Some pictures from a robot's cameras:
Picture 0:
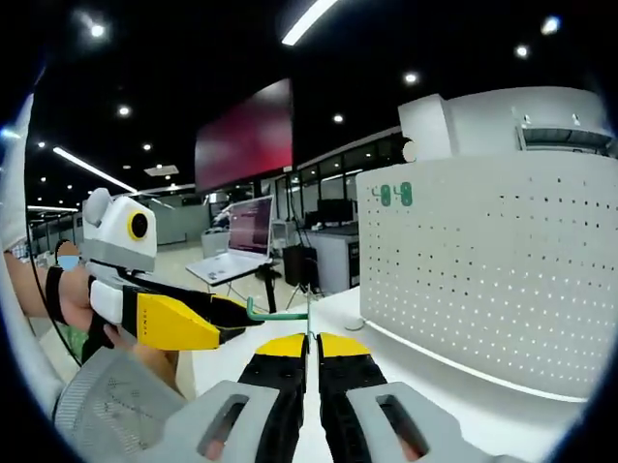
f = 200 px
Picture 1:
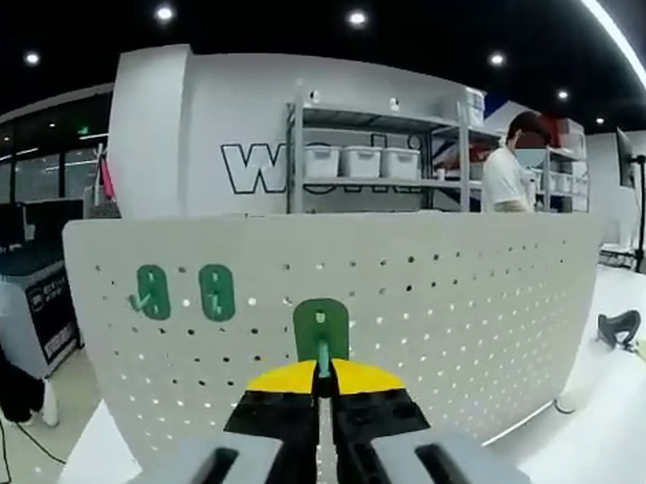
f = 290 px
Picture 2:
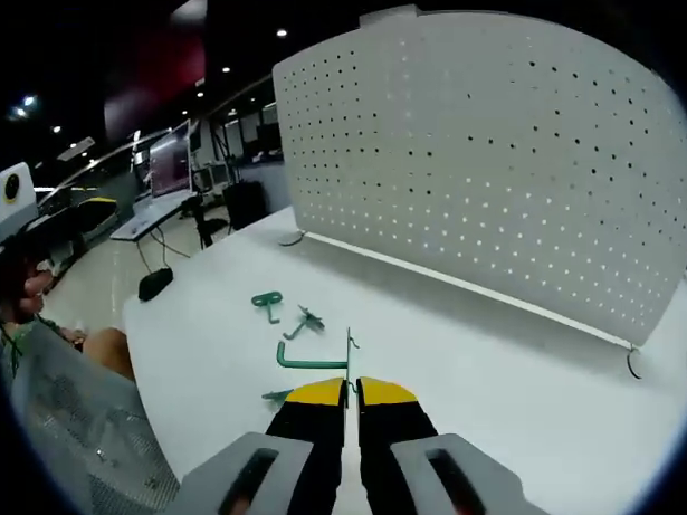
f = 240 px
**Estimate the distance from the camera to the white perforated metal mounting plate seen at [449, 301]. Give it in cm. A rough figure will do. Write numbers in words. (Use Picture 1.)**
Twenty-five centimetres.

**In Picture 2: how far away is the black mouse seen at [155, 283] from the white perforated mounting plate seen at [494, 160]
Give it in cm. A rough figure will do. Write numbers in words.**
Sixty centimetres.

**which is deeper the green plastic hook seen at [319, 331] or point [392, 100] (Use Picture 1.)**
Point [392, 100].

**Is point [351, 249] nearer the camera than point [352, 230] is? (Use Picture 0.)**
Yes.

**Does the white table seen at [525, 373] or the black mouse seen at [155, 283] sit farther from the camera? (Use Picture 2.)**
The black mouse.

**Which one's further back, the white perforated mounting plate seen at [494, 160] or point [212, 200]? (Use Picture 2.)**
Point [212, 200].

